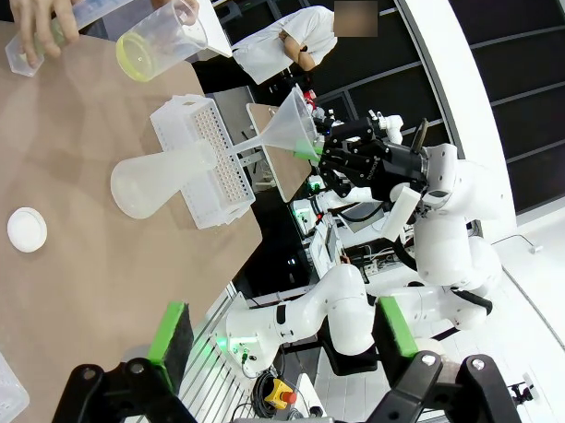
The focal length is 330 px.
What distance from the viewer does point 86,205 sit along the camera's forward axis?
426 mm

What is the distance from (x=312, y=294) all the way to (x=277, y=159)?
1.211 metres

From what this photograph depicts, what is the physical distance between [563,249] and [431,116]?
2.463 metres

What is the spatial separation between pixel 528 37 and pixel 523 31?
0.100 meters

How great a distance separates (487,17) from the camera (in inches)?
130.15

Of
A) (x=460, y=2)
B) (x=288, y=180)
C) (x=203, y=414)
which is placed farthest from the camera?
(x=460, y=2)

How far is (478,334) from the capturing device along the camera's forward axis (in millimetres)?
2562

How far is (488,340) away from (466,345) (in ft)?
0.702

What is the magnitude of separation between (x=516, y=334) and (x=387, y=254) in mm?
2223

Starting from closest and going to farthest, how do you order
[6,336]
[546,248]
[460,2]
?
[6,336]
[546,248]
[460,2]

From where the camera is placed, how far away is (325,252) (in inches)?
84.15

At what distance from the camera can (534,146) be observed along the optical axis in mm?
3634

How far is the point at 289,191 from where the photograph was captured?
6.398 feet

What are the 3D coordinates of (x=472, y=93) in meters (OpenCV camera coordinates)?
(2.441, -1.531, 3.648)

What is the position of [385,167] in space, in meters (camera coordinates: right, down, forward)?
(0.137, -0.059, 0.431)

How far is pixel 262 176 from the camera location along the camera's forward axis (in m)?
3.028

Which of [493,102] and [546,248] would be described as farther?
[493,102]

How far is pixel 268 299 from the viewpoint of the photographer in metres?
2.074

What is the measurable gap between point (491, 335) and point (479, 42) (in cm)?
354.8

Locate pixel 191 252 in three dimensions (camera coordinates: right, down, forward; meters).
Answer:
(-0.180, 0.082, 0.644)

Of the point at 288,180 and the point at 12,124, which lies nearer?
the point at 12,124

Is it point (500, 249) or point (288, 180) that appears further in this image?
point (500, 249)

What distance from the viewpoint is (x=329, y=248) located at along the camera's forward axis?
87.82 inches
